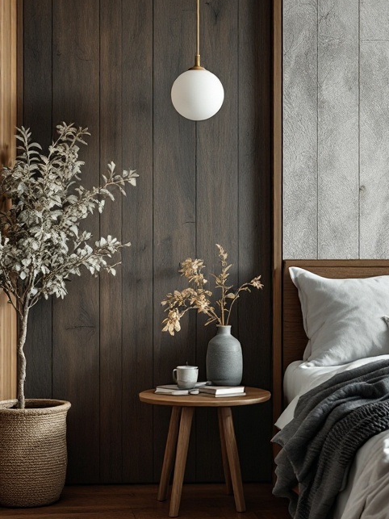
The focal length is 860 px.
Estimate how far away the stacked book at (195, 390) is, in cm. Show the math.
Opposite edges: (156, 387), (244, 391)
Physical size: about 35.5 cm
Size in pixels = sqrt((244 - 156)^2 + (391 - 387)^2) = 88 px
Distance from the camera = focal length * physical size / size in pixels = 860 * 35.5 / 88 = 346.9 cm
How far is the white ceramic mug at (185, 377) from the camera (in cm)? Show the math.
Opposite edges: (173, 376), (198, 376)
Physical size: about 10.2 cm
Size in pixels = 198 - 173 = 25 px
Distance from the camera = focal length * physical size / size in pixels = 860 * 10.2 / 25 = 350.9 cm
